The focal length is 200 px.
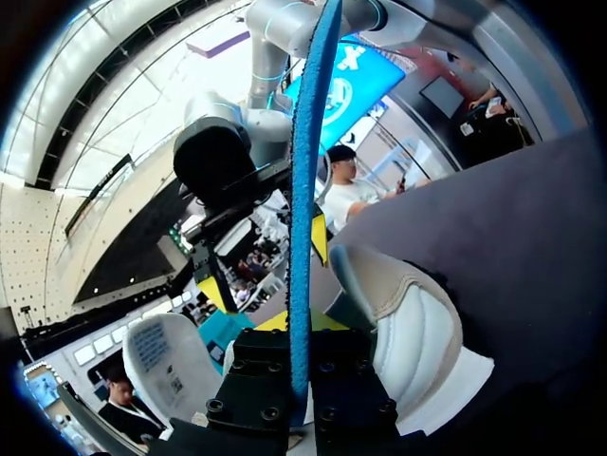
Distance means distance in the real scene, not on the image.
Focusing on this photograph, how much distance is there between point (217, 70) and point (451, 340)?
5607 millimetres

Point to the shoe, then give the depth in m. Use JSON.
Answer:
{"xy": [408, 332], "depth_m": 0.066}

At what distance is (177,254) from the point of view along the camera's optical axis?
213.01 inches

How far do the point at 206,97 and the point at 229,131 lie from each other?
0.646 ft

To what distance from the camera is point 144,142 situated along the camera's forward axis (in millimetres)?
3881

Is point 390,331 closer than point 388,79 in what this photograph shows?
Yes

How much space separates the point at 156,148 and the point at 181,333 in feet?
20.77

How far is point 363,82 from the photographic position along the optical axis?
1.18 m

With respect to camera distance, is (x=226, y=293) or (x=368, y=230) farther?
(x=368, y=230)

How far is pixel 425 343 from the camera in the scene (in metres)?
0.06

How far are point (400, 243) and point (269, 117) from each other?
0.32m

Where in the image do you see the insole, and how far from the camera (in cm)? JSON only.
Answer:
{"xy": [303, 190], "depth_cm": 6.0}

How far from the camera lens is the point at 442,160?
1.40 m

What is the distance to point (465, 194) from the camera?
235 mm

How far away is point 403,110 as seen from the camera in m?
1.33

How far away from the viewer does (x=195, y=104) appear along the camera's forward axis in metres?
0.24

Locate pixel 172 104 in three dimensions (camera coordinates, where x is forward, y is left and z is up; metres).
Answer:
(3.527, 3.317, 3.282)

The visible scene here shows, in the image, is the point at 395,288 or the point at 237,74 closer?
the point at 395,288

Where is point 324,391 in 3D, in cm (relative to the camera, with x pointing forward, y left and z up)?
(5.3, -0.8, -5.5)
